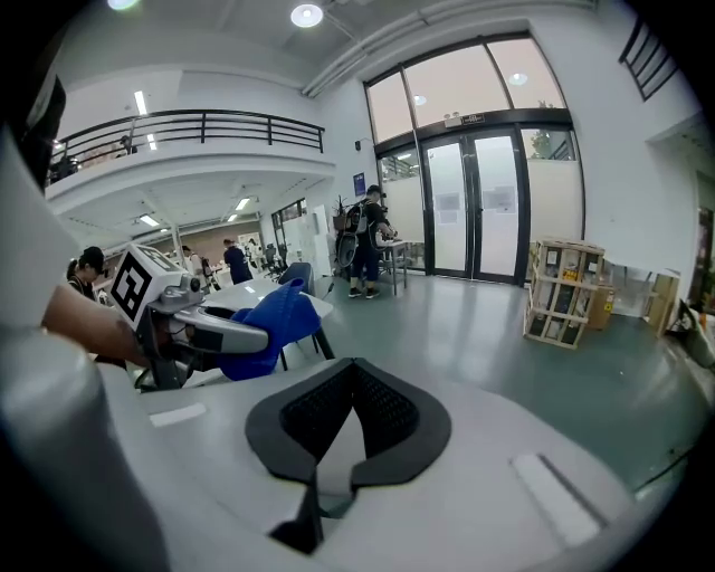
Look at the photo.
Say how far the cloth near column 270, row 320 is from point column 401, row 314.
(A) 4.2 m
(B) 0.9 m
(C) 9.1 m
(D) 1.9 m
(D)
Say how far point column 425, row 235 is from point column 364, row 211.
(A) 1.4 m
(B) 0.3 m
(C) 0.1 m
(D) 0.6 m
(A)
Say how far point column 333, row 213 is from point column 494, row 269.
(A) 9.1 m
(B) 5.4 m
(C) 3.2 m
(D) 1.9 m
(C)
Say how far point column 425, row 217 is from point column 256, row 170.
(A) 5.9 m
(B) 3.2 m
(B)
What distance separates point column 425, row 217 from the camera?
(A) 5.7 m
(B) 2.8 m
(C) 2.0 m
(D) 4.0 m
(B)
